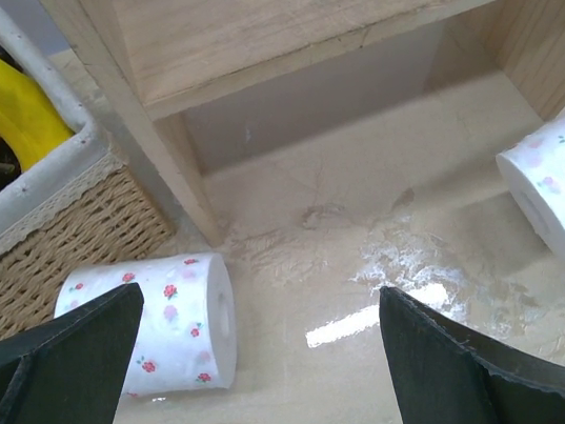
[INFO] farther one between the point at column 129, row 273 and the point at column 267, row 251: the point at column 267, row 251
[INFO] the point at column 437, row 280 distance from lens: 0.387 m
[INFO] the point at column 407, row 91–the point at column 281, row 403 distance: 0.367 m
